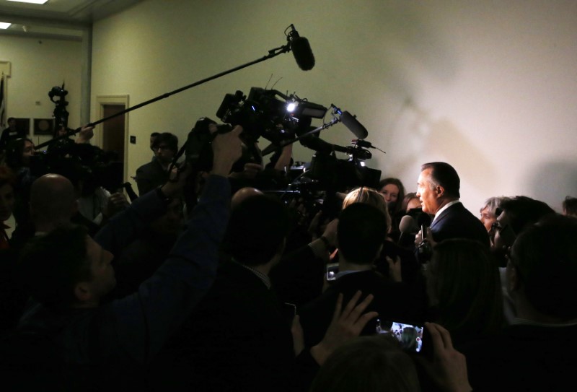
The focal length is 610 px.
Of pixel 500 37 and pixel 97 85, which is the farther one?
pixel 97 85

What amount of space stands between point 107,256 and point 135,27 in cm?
747

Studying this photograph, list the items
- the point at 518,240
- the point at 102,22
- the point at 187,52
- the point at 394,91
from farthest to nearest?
the point at 102,22 → the point at 187,52 → the point at 394,91 → the point at 518,240

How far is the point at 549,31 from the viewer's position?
151 inches

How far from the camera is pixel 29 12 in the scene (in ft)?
28.4

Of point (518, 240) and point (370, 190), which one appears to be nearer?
point (518, 240)

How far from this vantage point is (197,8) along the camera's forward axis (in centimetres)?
707

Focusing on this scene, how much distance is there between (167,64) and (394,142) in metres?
3.86

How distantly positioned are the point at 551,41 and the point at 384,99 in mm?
1404

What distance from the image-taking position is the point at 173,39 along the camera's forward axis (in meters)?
7.51

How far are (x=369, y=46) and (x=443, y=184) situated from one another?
6.65 feet

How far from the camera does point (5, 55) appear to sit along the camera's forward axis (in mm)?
11680

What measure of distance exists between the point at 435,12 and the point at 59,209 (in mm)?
3246

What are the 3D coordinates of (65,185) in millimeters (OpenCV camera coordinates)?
(-841, -38, 2295)

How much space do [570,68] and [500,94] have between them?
18.7 inches

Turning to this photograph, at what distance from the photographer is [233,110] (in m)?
2.52

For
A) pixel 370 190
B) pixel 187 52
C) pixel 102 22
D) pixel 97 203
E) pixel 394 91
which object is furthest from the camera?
pixel 102 22

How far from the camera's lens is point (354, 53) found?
5.11 meters

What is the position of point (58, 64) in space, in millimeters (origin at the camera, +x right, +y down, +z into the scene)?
(-4530, -2589, 12008)

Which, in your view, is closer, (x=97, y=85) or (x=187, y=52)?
(x=187, y=52)

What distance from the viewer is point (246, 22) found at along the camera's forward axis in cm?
630

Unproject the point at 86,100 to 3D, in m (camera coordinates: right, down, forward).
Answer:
(-3.27, -1.54, 9.85)

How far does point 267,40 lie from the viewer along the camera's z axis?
602cm
